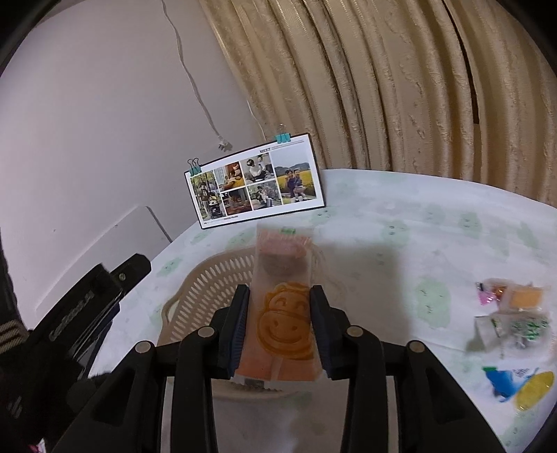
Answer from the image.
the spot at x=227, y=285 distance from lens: 27 centimetres.
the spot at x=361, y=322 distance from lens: 20 centimetres.
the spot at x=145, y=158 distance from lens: 75 centimetres.
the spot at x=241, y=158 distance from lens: 40 centimetres.
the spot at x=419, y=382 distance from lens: 5 centimetres.
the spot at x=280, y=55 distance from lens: 64 centimetres.
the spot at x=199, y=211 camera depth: 48 centimetres.
